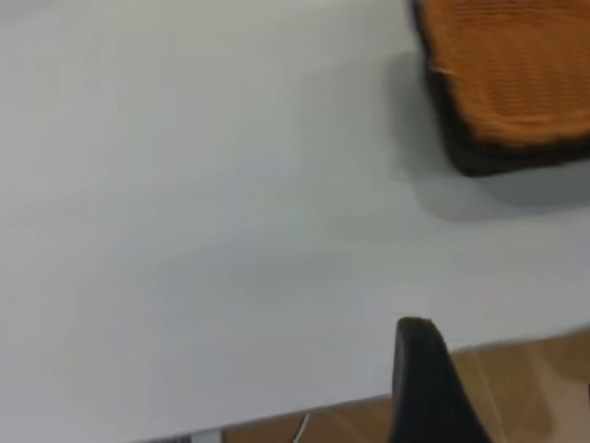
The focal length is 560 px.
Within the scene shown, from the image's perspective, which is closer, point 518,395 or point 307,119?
point 307,119

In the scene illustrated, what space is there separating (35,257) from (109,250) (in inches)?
2.43

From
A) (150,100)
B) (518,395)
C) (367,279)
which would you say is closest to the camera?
(367,279)

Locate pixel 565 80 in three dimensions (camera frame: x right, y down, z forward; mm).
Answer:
(241, -135, 520)

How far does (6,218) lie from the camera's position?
20.01 inches

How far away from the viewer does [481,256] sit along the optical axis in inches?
19.43

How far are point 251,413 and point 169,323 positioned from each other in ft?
0.326

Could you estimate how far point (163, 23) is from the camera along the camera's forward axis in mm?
627

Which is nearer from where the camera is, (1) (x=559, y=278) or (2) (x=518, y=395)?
(1) (x=559, y=278)

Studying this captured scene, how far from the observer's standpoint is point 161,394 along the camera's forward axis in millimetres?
439

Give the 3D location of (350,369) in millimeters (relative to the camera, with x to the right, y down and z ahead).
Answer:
(39, 112, 450)

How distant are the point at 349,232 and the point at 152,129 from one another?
22.1cm

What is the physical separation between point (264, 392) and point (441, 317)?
15.7 centimetres

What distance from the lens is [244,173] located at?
1.751 ft

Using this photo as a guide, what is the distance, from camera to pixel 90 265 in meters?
0.487

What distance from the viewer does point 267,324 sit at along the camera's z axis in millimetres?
465

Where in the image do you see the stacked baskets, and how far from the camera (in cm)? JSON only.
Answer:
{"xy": [515, 65], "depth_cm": 52.8}

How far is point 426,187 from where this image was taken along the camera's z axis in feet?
1.727
